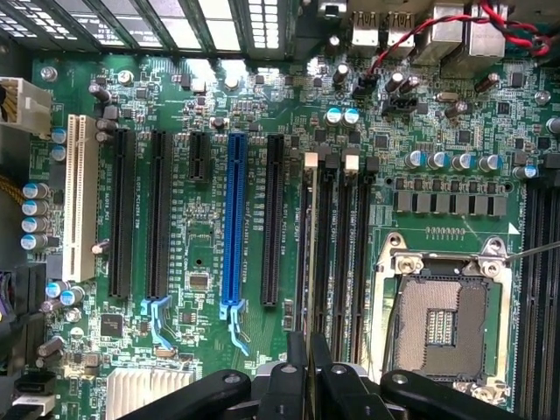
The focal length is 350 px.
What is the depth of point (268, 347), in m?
0.19
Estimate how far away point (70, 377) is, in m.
0.19
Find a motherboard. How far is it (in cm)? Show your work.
Pixel: (259, 203)
Opposite edges: (27, 237), (521, 239)
Size in pixels = √((521 - 27)² + (239 - 237)²) = 494 px
Physical size ≈ 26.9 cm
Depth = focal length × physical size / size in pixels = 350 × 26.9 / 494 = 19.1 cm
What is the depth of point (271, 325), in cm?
19.1
